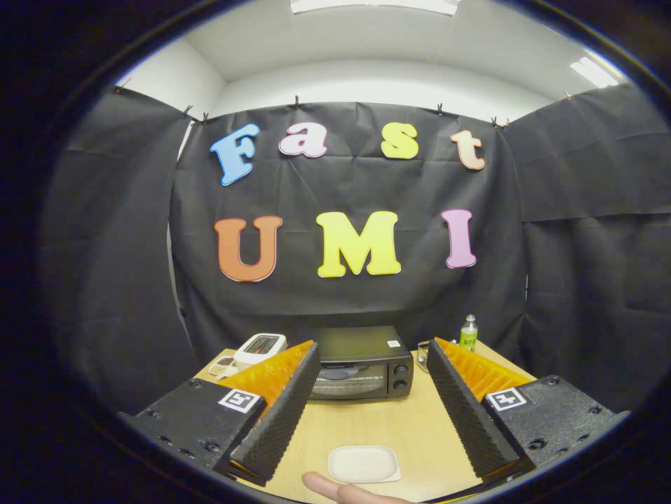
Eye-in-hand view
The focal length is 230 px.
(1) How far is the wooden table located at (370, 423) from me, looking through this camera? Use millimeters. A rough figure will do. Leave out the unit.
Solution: 401
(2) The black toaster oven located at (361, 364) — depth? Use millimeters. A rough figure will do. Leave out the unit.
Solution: 465
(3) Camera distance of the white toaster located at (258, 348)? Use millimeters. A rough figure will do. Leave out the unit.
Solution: 606
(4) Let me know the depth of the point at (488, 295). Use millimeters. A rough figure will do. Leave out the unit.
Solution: 893
